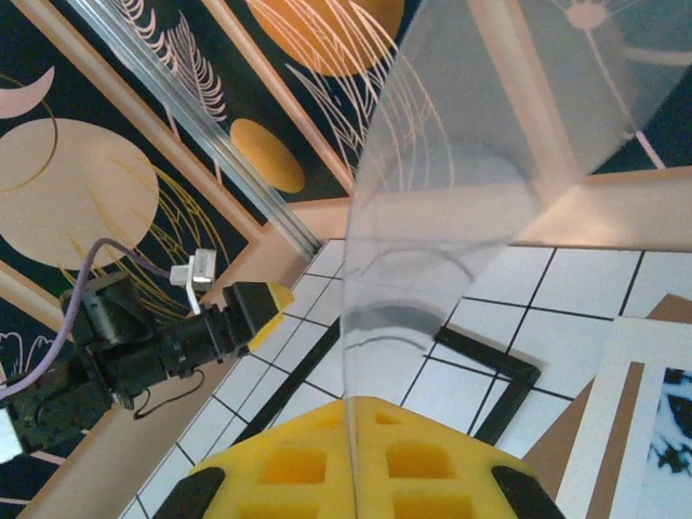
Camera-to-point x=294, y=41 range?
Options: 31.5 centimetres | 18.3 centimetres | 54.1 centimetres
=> 54.1 centimetres
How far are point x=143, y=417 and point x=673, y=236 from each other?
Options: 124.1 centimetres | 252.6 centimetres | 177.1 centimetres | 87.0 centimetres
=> 87.0 centimetres
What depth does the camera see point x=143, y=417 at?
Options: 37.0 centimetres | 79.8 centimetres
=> 79.8 centimetres
